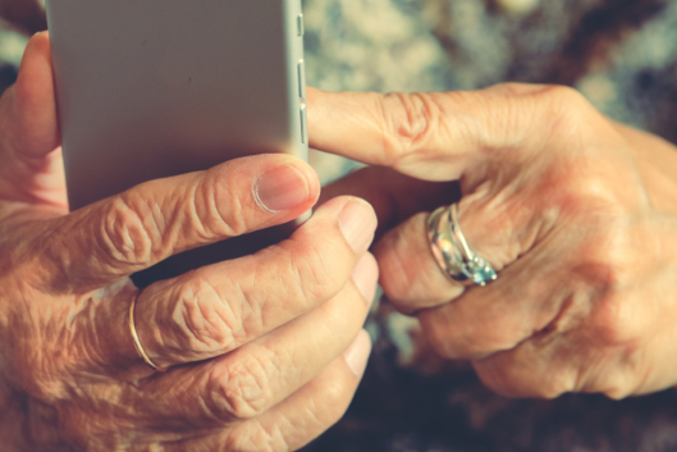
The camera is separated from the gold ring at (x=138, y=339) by 24.6 cm.
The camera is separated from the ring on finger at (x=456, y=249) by 27.0 cm.
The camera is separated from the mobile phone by 22.3 cm.
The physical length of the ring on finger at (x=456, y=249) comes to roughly 2.4 cm.
